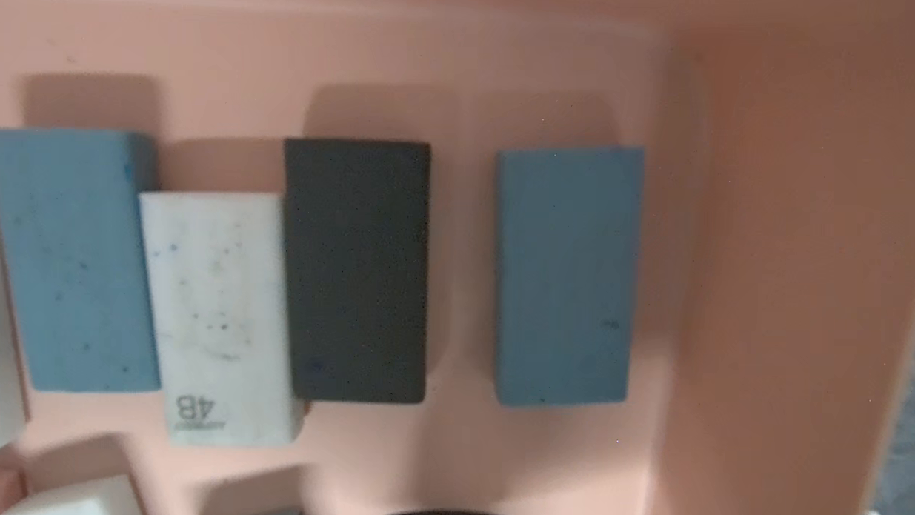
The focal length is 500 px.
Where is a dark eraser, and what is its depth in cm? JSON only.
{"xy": [356, 184], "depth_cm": 8.5}
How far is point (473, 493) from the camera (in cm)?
11.2
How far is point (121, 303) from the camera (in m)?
0.09
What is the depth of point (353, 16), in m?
0.09
